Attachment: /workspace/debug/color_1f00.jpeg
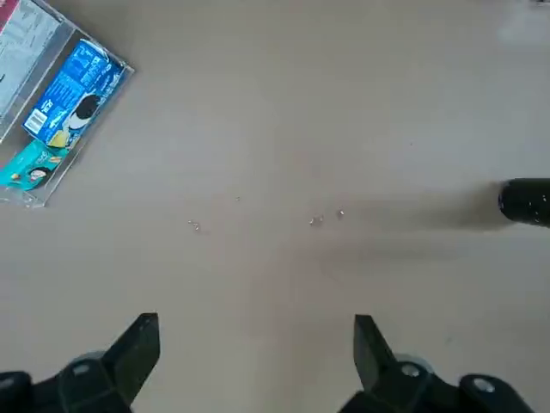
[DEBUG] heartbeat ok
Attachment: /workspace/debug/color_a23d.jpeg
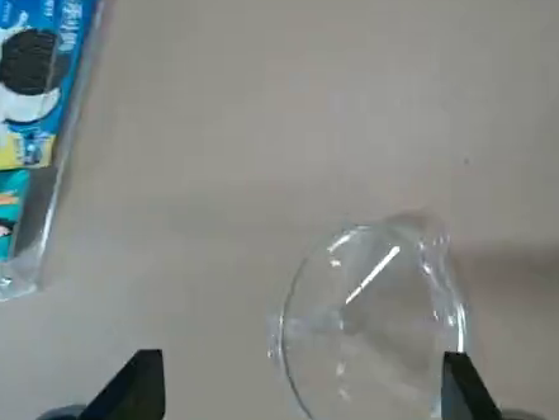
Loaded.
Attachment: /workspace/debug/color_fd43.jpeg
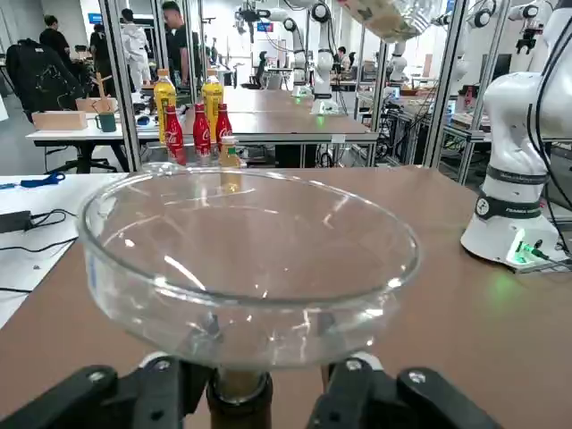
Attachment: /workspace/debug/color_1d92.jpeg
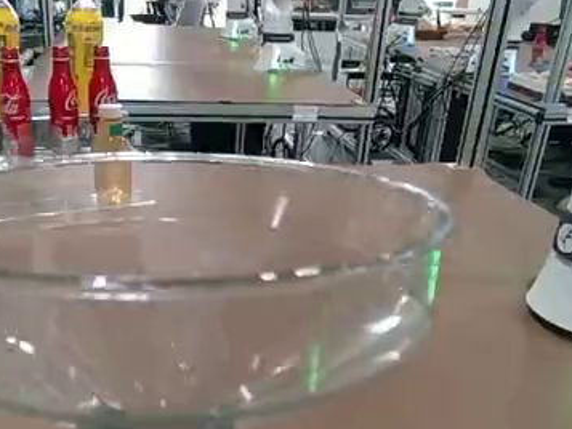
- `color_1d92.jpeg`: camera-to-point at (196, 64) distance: 267.0 centimetres.
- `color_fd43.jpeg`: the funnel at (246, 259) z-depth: 19.6 centimetres.
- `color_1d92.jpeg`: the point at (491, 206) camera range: 127.9 centimetres.
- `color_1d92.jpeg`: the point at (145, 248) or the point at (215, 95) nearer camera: The point at (145, 248).
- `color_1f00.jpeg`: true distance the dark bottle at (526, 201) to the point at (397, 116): 26.7 centimetres.
